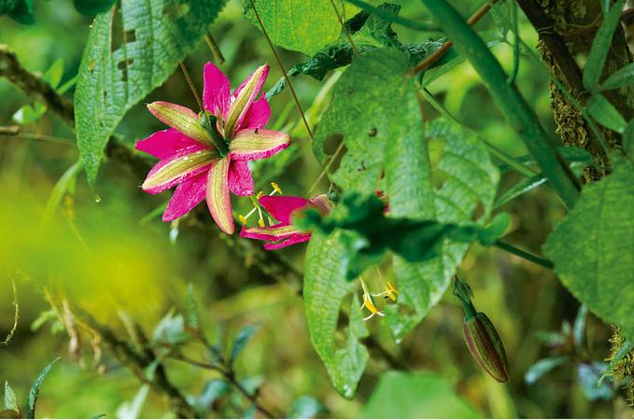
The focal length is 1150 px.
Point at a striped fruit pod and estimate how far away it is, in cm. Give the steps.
Position in the image: (486, 346)
Edge pixels: (471, 316), (504, 381)
Size in pixels = √((504 − 471)² + (381 − 316)²) = 73 px
True size ≈ 4.3 cm
Distance = focal length × true size ÷ size in pixels = 1150 × 4.3 ÷ 73 = 67.7 cm
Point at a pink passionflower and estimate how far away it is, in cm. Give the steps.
Position in the image: (211, 147)
Edge pixels: (162, 217), (267, 64)
Size in pixels = √((267 − 162)² + (217 − 64)²) = 186 px
True size ≈ 11.0 cm
Distance = focal length × true size ÷ size in pixels = 1150 × 11.0 ÷ 186 = 68.0 cm
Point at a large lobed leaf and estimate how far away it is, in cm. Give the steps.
Position in the image: (405, 183)
Edge pixels: (355, 382), (405, 54)
Size in pixels = √((405 − 355)² + (382 − 54)²) = 332 px
True size ≈ 15.8 cm
Distance = focal length × true size ÷ size in pixels = 1150 × 15.8 ÷ 332 = 54.7 cm
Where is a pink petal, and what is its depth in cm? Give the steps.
Position in the image: (219, 196)
Edge pixels: (217, 161), (225, 232)
Size in pixels = √((225 − 217)² + (232 − 161)²) = 71 px
True size ≈ 4.2 cm
Distance = focal length × true size ÷ size in pixels = 1150 × 4.2 ÷ 71 = 68.0 cm
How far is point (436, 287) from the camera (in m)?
0.516
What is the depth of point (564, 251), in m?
0.526
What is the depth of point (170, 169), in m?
0.680
